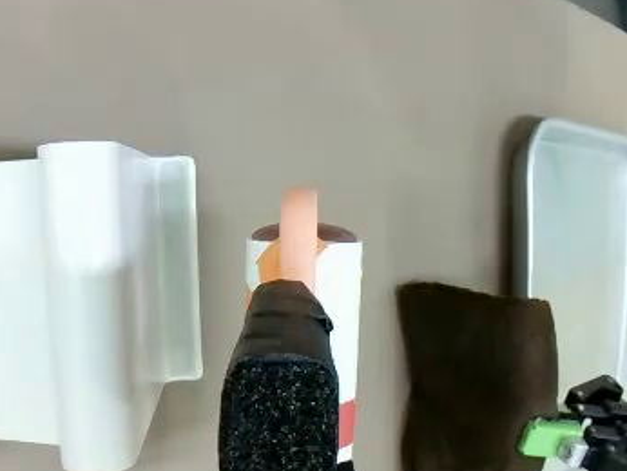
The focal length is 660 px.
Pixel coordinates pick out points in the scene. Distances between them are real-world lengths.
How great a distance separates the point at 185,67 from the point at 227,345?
142 mm

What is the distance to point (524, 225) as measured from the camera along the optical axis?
488 mm

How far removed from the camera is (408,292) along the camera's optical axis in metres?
0.422

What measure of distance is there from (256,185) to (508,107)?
25.9 cm

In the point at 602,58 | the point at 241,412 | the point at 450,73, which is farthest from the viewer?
the point at 602,58

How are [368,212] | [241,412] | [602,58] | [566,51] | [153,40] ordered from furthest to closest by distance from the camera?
[602,58], [566,51], [368,212], [153,40], [241,412]

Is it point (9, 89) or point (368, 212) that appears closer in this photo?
point (9, 89)

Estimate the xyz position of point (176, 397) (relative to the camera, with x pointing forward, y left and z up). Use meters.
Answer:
(0.314, 0.067, -0.080)

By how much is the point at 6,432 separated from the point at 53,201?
0.091 metres

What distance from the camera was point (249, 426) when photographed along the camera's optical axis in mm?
106

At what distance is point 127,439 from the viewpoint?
0.202 meters

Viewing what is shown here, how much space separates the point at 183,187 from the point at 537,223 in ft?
1.151

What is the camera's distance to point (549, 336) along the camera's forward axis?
0.396 m

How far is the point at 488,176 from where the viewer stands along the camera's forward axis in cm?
48.8

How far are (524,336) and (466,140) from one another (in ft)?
0.506

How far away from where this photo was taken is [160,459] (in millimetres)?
309

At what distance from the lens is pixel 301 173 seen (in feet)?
1.190

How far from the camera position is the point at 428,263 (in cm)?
44.2

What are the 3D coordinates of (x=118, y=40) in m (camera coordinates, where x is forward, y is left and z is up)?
(0.285, 0.087, 0.091)

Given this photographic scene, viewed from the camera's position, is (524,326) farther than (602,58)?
No

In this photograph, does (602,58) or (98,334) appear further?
(602,58)

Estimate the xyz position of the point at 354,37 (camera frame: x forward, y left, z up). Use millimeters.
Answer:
(387, -27, 120)
